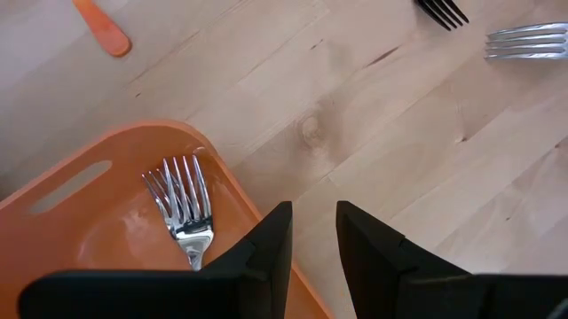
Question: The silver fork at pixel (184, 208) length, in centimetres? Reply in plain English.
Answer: In the real world, the longest dimension of the silver fork at pixel (184, 208) is about 6.8 cm.

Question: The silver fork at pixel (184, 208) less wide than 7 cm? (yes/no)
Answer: Yes

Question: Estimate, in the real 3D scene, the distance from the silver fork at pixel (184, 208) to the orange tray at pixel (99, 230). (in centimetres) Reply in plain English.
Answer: A straight line from the silver fork at pixel (184, 208) to the orange tray at pixel (99, 230) would be 6.2 cm long.

